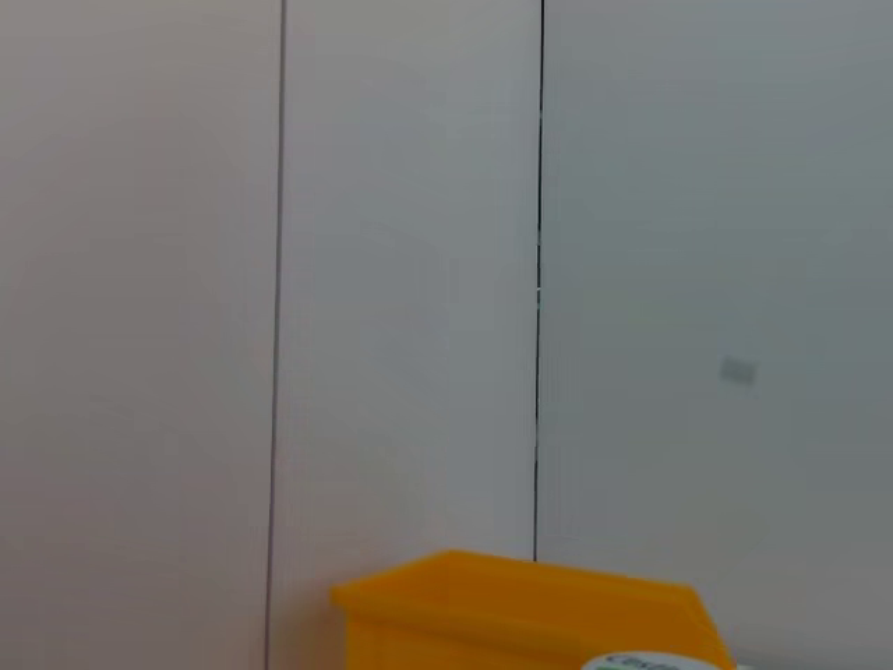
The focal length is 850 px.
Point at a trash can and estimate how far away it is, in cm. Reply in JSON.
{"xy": [454, 610], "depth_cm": 47.6}
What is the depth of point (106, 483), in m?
0.445
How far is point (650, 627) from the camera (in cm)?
54.6
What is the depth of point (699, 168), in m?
0.836
